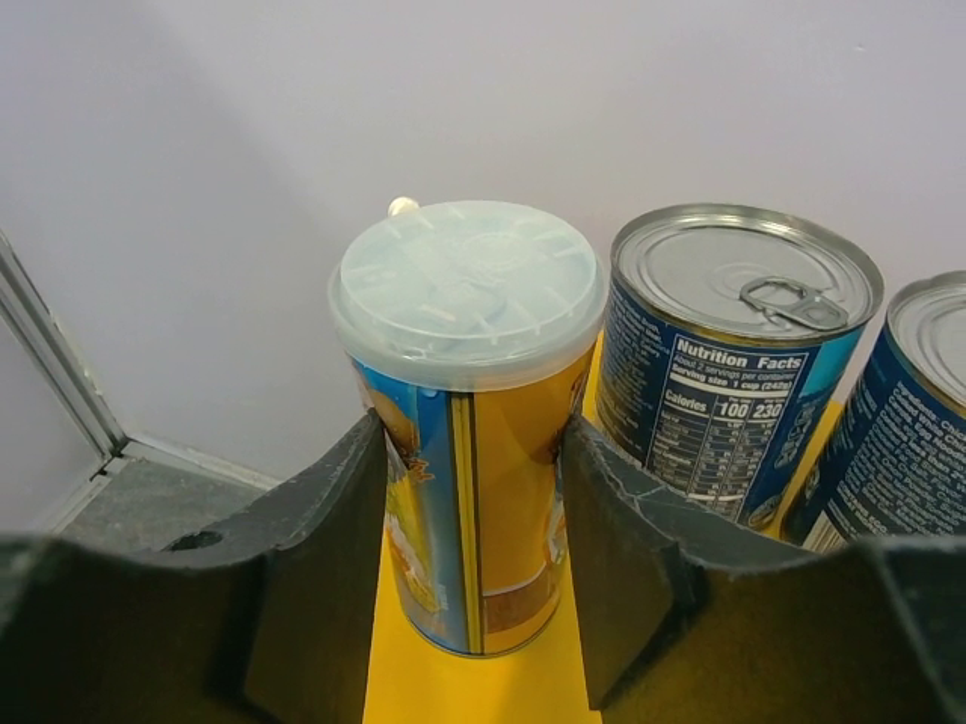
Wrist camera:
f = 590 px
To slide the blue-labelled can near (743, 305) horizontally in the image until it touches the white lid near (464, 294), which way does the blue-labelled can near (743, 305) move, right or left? Left
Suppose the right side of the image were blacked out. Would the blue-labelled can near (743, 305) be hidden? Yes
